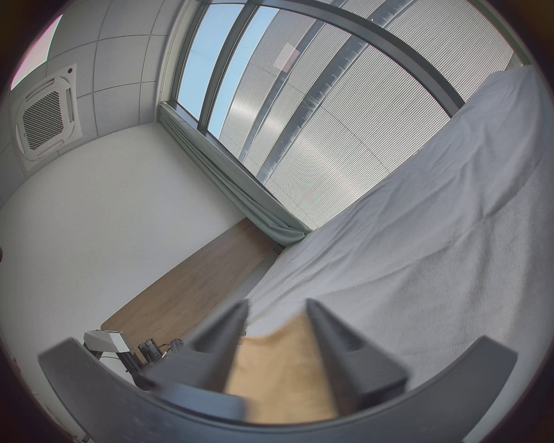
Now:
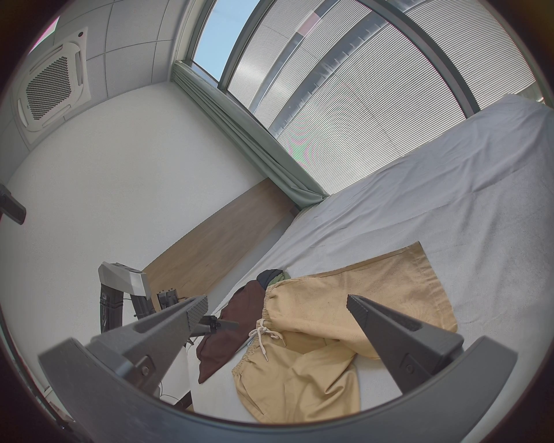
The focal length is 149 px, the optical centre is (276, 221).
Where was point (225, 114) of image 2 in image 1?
[203, 154]
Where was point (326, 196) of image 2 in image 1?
[308, 233]
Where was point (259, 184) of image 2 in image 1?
[238, 224]
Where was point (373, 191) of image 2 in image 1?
[350, 227]
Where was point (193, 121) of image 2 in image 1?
[174, 162]
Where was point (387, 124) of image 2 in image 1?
[364, 145]
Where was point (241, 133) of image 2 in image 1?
[218, 173]
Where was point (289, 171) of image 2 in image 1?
[267, 208]
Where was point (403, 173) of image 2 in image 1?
[384, 200]
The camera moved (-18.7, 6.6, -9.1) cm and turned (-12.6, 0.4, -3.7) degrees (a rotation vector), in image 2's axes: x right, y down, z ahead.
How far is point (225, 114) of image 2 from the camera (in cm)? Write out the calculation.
Match in image 1: (203, 154)
Lens distortion: too large to triangulate
Depth ~ 123.3 cm
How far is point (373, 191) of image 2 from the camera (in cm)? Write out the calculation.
Match in image 1: (350, 227)
Lens distortion: too large to triangulate
Depth ~ 65.9 cm
